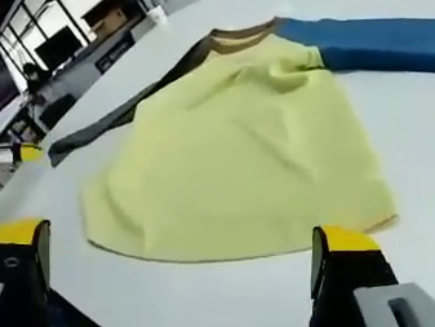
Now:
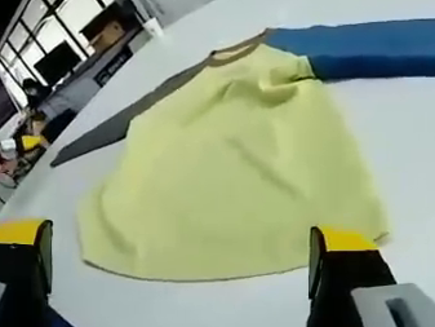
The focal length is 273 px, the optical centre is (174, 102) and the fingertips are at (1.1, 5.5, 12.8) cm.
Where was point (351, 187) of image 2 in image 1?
[359, 171]
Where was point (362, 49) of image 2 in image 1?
[370, 44]
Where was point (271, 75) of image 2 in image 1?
[282, 63]
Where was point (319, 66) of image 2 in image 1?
[329, 57]
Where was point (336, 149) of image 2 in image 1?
[344, 135]
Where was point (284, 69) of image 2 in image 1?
[295, 58]
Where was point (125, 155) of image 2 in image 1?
[133, 137]
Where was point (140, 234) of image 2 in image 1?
[147, 215]
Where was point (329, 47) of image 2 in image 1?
[338, 39]
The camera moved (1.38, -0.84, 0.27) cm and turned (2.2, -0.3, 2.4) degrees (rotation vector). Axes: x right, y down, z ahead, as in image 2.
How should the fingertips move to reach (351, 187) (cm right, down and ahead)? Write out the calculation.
Same point in image 1: (359, 171)
Lens distortion: too large to triangulate
Depth ≈ 15.7 cm
Right of the camera ≈ 12.6 cm
Down from the camera ≈ 6.0 cm
Offset = (right, down, depth) − fingertips = (12.6, 6.0, 15.7) − (1.1, 5.5, 12.8) = (11.5, 0.5, 2.9) cm
Between the fingers? no
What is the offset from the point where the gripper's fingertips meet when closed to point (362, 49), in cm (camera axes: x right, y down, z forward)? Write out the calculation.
Same point in image 1: (370, 44)
Lens distortion: too large to triangulate
Depth ≈ 23.9 cm
Right of the camera ≈ 20.2 cm
Down from the camera ≈ -5.7 cm
Offset = (right, down, depth) − fingertips = (20.2, -5.7, 23.9) − (1.1, 5.5, 12.8) = (19.1, -11.2, 11.1) cm
Between the fingers? no
